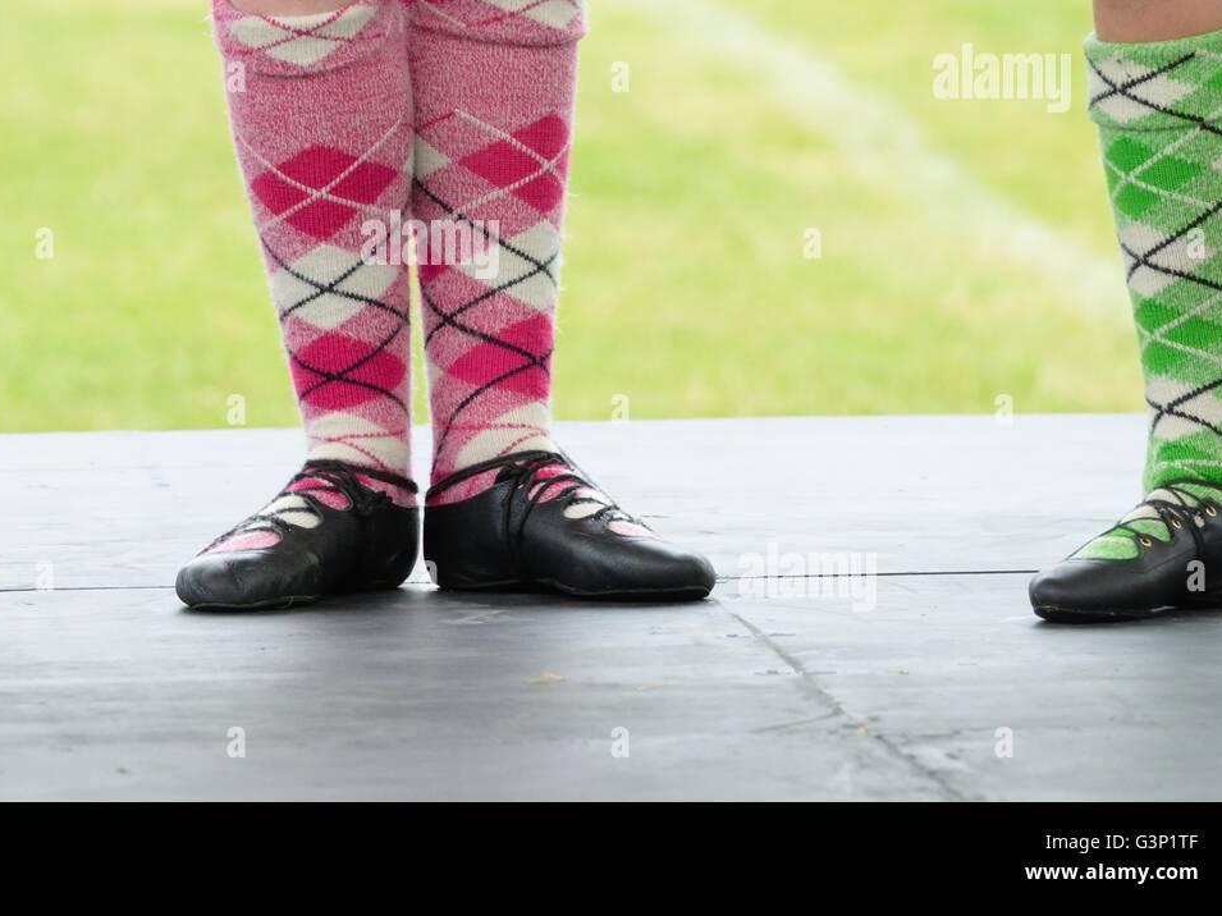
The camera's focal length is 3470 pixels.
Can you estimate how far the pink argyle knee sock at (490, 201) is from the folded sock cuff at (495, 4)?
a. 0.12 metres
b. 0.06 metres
a

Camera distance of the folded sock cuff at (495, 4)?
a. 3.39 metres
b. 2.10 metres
b

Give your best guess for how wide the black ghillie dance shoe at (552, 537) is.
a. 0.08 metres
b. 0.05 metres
a

